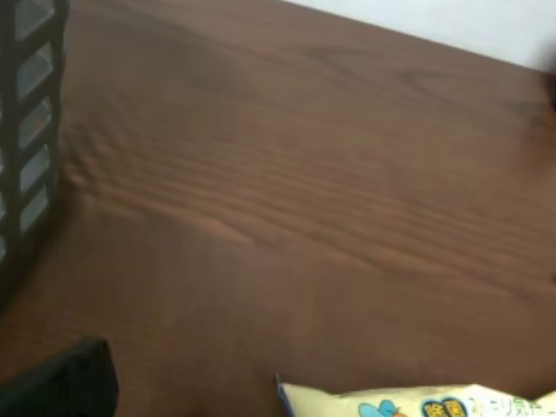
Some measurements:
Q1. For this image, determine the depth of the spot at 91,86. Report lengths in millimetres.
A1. Approximately 399 millimetres.

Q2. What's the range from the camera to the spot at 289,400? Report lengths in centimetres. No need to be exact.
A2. Close to 23 centimetres.

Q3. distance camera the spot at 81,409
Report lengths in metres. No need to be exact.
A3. It's roughly 0.09 metres from the lens.

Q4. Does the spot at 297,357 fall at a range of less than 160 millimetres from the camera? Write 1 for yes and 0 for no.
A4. 0

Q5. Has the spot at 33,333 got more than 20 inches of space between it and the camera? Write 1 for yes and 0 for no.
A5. 0

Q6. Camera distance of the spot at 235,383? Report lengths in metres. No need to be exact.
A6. Approximately 0.26 metres.

